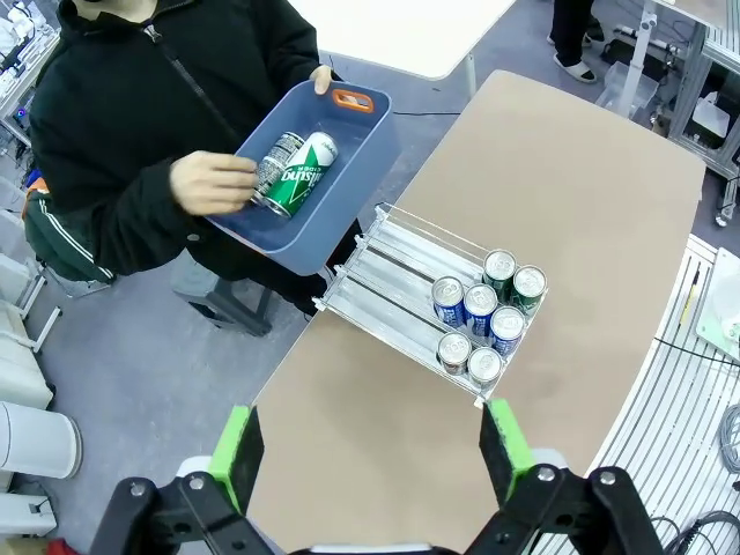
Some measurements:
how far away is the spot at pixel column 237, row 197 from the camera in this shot 54.1 cm
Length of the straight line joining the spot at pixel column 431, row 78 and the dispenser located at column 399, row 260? 54.5 cm
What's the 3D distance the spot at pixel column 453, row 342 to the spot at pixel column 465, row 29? 95.6 cm
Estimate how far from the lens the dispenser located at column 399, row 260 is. 82.4 cm
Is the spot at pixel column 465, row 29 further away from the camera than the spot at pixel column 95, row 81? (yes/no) yes
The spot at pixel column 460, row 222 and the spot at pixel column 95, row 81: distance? 71.3 cm
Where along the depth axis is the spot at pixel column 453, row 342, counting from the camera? 61.8 cm
